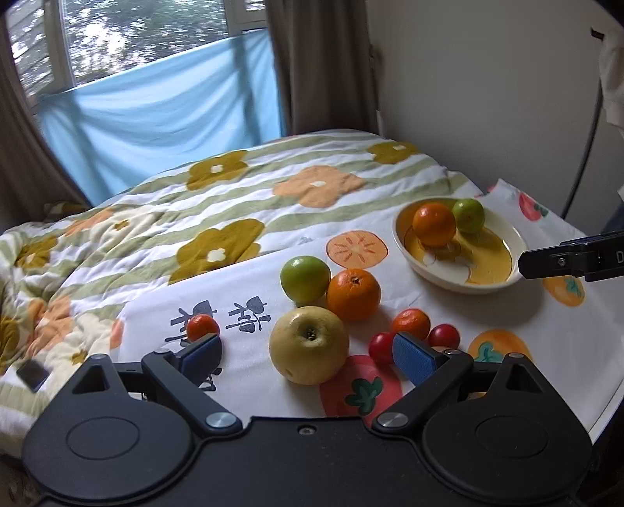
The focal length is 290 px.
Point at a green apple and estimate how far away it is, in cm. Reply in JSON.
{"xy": [305, 279], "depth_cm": 31.1}
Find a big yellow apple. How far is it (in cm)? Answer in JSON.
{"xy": [309, 344], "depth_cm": 23.4}
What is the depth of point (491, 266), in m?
0.337
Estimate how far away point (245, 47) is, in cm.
117.2
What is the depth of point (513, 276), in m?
0.294
